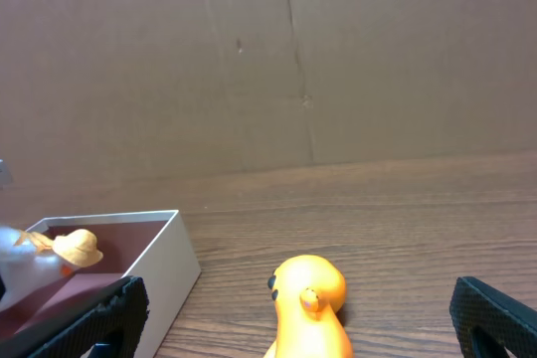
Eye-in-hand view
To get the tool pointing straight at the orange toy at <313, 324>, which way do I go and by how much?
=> Go 1.4 cm to the right and 12.5 cm down.
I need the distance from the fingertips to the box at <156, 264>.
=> About 26.8 cm.
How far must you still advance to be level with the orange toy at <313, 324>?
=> 9.9 cm from the fingertips.
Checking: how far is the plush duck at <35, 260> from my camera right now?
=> Roughly 30.6 cm from the viewpoint.
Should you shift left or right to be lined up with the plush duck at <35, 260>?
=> The answer is left.
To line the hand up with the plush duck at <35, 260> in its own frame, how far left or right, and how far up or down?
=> The sideways and vertical offset from the gripper's axis to the plush duck at <35, 260> is 24.9 cm to the left and 12.8 cm down.
